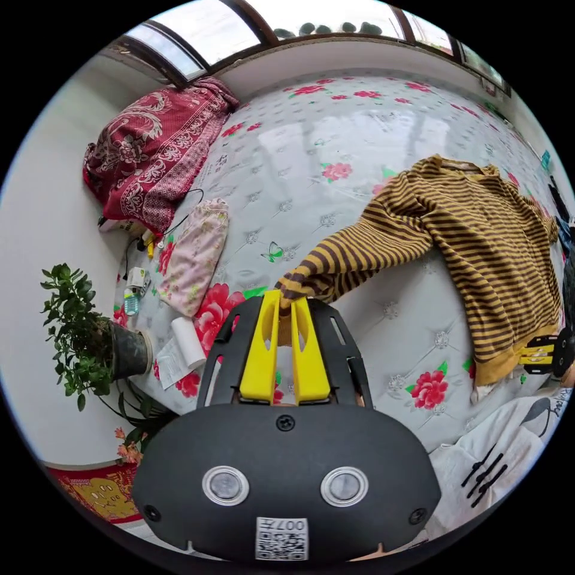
Operator: What depth would a depth sensor at the camera report for the point at (300, 176)?
a) 0.650 m
b) 0.365 m
c) 1.157 m
Robot: b
Operator: closer one? the point at (411, 393) / the point at (191, 396)
a) the point at (191, 396)
b) the point at (411, 393)
Robot: b
Operator: The point at (407, 372) is less than 0.33 m from camera, true?
a) No
b) Yes
Robot: b
